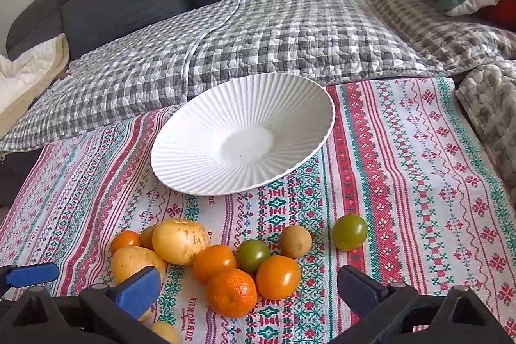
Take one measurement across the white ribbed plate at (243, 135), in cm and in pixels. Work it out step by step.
Actual size ~ 20.8 cm
Edge pixels: (154, 174), (329, 95)
Size in pixels = sqrt((329 - 154)**2 + (174 - 95)**2) = 192 px
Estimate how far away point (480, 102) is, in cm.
25.2
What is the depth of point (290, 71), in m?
0.385
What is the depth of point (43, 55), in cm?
89.6
